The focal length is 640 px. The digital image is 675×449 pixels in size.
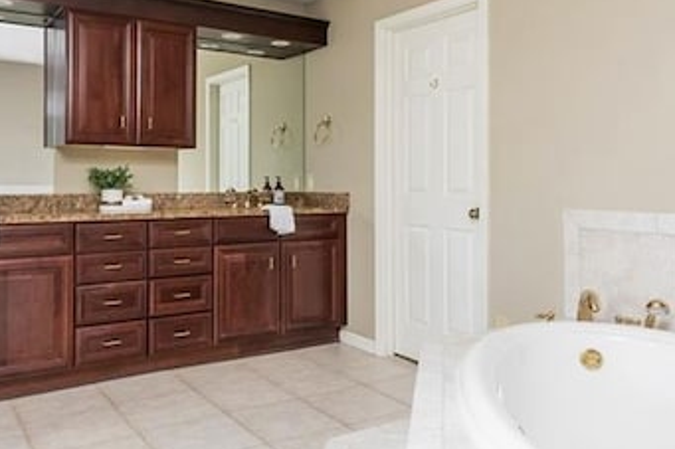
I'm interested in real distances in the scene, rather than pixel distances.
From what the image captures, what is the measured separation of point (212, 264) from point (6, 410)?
1.28 metres

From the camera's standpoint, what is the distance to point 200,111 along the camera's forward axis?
4.19 metres

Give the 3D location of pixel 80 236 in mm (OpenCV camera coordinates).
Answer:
(-1329, 59, 3242)

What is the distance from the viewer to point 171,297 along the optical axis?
11.7 feet

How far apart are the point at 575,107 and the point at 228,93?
2.38 metres

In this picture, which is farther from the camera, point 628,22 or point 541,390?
point 628,22

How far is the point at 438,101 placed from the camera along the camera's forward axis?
11.9 ft

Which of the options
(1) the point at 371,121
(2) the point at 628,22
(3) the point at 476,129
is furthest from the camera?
(1) the point at 371,121

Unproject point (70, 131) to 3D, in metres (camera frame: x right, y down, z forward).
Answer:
(-1.49, -0.52, 3.48)

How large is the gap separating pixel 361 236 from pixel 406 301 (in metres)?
0.52

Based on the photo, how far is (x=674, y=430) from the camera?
2.03 meters

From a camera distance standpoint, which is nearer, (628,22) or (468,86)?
(628,22)

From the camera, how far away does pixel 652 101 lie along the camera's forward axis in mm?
2569

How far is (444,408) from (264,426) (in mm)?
1288

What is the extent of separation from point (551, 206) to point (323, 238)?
162 centimetres

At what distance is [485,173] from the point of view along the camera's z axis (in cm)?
326

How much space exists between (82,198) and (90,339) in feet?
2.95

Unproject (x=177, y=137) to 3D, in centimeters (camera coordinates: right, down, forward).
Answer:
(-99, -54, 387)

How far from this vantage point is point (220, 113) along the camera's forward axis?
14.1ft

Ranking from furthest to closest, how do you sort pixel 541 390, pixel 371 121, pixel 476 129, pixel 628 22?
pixel 371 121 → pixel 476 129 → pixel 628 22 → pixel 541 390

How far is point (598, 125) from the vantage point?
9.07 feet

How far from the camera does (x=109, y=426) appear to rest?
110 inches

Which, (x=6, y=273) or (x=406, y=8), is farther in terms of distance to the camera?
(x=406, y=8)
